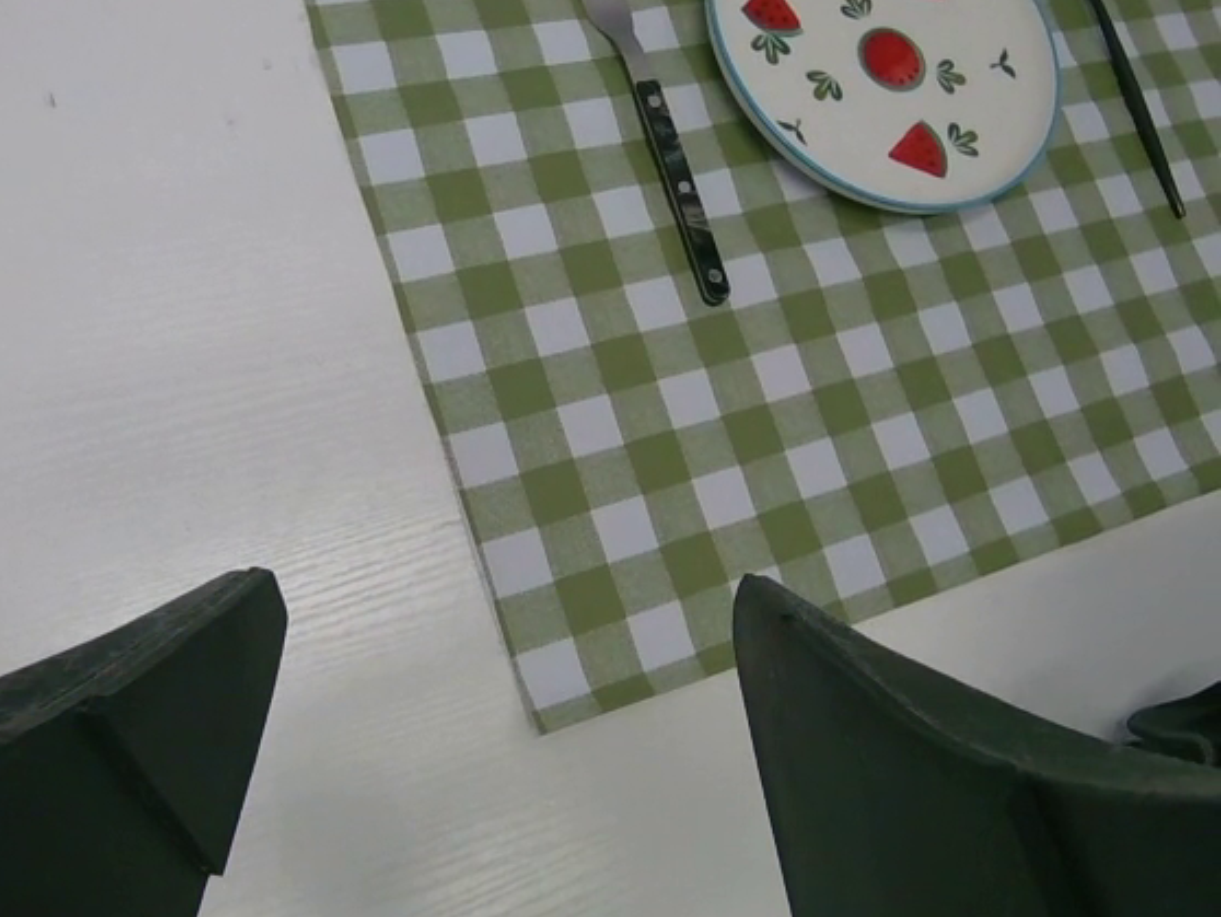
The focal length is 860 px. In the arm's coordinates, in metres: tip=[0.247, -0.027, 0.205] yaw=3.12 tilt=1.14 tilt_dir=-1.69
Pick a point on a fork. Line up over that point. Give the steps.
Fork: pixel (655, 112)
Going straight down, the gripper lands at: (411, 649)
Error right in the image: about 0.104 m
Error up in the image: about 0.257 m
Image right, in the arm's axes = (cos(yaw), sin(yaw)) = (cos(3.12), sin(3.12)) = (-1.000, 0.022)
Image up, in the arm's axes = (-sin(yaw), cos(yaw)) = (-0.022, -1.000)
Move = error right * image right + error up * image up = 0.104 * (-1.000, 0.022) + 0.257 * (-0.022, -1.000) = (-0.110, -0.255) m
Goal = tip + move = (0.247, -0.027) + (-0.110, -0.255) = (0.137, -0.282) m
Distance to move = sqrt((-0.110)^2 + (-0.255)^2) = 0.278 m
Lined up before the move (within 0.02 m)? 0.278 >= 0.02, so no
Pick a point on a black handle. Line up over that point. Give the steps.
Black handle: pixel (703, 254)
Going straight down, the gripper lands at: (411, 649)
Error right in the image: about 0.128 m
Error up in the image: about 0.186 m
Image right, in the arm's axes = (cos(yaw), sin(yaw)) = (cos(3.12), sin(3.12)) = (-1.000, 0.022)
Image up, in the arm's axes = (-sin(yaw), cos(yaw)) = (-0.022, -1.000)
Move = error right * image right + error up * image up = 0.128 * (-1.000, 0.022) + 0.186 * (-0.022, -1.000) = (-0.132, -0.183) m
Goal = tip + move = (0.247, -0.027) + (-0.132, -0.183) = (0.115, -0.210) m
Distance to move = sqrt((-0.132)^2 + (-0.183)^2) = 0.226 m
Lined up before the move (within 0.02 m)? 0.226 >= 0.02, so no
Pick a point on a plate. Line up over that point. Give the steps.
Plate: pixel (902, 77)
Going straight down, the gripper lands at: (411, 649)
Error right in the image: about 0.247 m
Error up in the image: about 0.307 m
Image right, in the arm's axes = (cos(yaw), sin(yaw)) = (cos(3.12), sin(3.12)) = (-1.000, 0.022)
Image up, in the arm's axes = (-sin(yaw), cos(yaw)) = (-0.022, -1.000)
Move = error right * image right + error up * image up = 0.247 * (-1.000, 0.022) + 0.307 * (-0.022, -1.000) = (-0.254, -0.302) m
Goal = tip + move = (0.247, -0.027) + (-0.254, -0.302) = (-0.007, -0.329) m
Distance to move = sqrt((-0.254)^2 + (-0.302)^2) = 0.395 m
Lined up before the move (within 0.02 m)? 0.395 >= 0.02, so no
